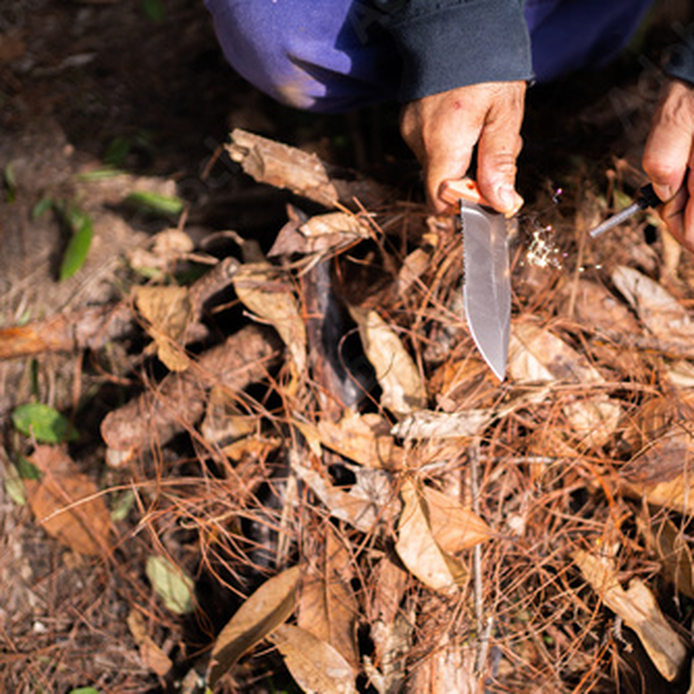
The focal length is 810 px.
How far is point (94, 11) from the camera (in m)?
0.688
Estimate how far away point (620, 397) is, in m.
0.526
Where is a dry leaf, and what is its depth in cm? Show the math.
Location: (331, 601)
Edge pixels: (327, 528), (354, 668)
Apparent size = sqrt((354 - 327)^2 + (668 - 528)^2) = 143 px
True size: about 8.6 cm
Depth = focal length * true size / apparent size = 810 * 8.6 / 143 = 48.7 cm
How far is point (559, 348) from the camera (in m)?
0.510
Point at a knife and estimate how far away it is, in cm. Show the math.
Location: (485, 275)
Edge pixels: (470, 181), (501, 379)
Apparent size = sqrt((501 - 470)^2 + (379 - 181)^2) = 200 px
True size: about 11.1 cm
Depth = focal length * true size / apparent size = 810 * 11.1 / 200 = 45.0 cm
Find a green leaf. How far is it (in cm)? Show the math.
Location: (75, 242)
Edge pixels: (69, 277), (82, 210)
Apparent size = sqrt((82 - 69)^2 + (277 - 210)^2) = 68 px
True size: about 5.0 cm
Depth = focal length * true size / apparent size = 810 * 5.0 / 68 = 59.6 cm
